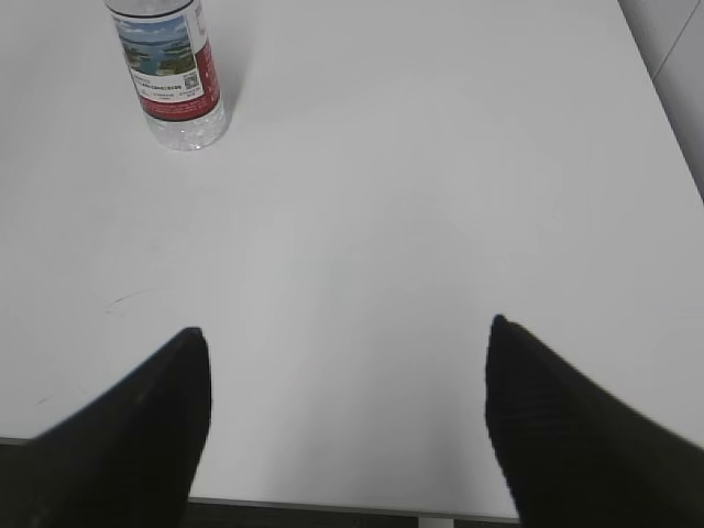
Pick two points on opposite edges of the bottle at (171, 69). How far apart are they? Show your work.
Physical size ≈ 5.9 cm
Endpoints: (132, 78), (213, 61)
Size in pixels = sqrt((213 - 132)^2 + (78 - 61)^2) = 83 px
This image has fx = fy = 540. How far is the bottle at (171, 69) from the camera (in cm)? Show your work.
Depth = focal length * physical size / size in pixels = 540 * 5.9 / 83 = 38.4 cm
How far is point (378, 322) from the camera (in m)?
0.37
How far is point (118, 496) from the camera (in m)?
0.07
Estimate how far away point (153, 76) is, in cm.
38.9
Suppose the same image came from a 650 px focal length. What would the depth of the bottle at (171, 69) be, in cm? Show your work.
Depth = focal length * physical size / size in pixels = 650 * 5.9 / 83 = 46.2 cm
